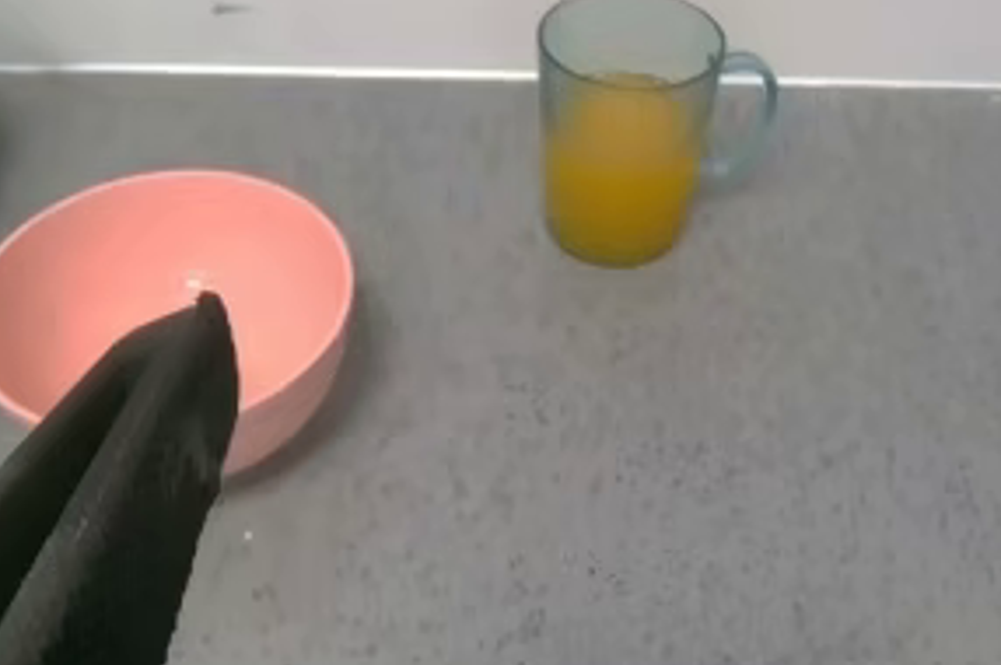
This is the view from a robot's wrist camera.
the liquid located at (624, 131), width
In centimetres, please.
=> 7.0 cm
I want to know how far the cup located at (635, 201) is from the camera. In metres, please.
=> 0.531 m
